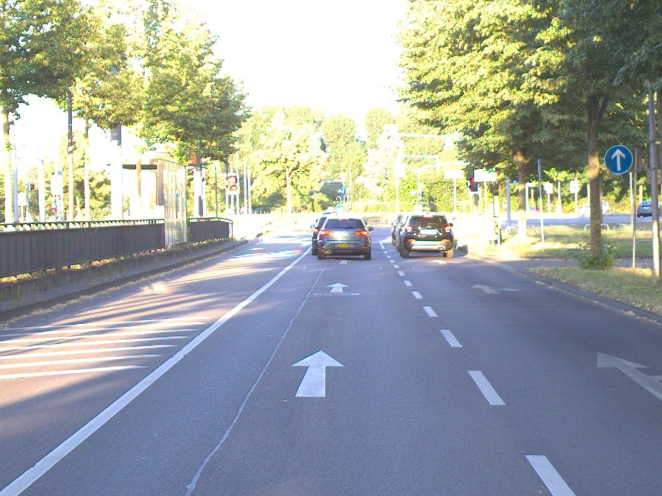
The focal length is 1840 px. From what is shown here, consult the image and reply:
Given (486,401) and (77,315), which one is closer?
(486,401)

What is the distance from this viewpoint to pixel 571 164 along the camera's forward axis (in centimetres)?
6972

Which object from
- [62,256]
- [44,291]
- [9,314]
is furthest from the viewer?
[62,256]

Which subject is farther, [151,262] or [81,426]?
[151,262]

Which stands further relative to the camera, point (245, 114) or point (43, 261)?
point (245, 114)

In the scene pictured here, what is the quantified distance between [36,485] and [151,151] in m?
42.1

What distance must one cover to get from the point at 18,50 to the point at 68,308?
513 centimetres

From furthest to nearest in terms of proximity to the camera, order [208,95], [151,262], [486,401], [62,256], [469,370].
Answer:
1. [208,95]
2. [151,262]
3. [62,256]
4. [469,370]
5. [486,401]

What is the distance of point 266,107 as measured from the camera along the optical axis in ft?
236

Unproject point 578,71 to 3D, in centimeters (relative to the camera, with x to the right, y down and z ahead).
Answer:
(467, -332, 3460)

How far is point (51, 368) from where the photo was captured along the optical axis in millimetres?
18777

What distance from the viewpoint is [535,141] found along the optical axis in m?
61.9

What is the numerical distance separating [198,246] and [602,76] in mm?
25668

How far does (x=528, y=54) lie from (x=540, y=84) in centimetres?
73

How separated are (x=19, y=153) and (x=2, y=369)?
14.2 m

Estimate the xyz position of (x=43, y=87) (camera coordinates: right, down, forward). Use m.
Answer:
(-5.08, -2.82, 32.56)

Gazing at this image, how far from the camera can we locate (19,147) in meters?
32.6

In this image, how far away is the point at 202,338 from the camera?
23365 millimetres

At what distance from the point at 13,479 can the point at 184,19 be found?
139 ft

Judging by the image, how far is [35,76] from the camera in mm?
32106

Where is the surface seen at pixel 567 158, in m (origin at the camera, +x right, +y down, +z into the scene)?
(9.03, -3.37, 69.82)

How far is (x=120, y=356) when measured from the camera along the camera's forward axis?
20213 mm

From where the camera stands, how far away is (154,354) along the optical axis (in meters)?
20.4
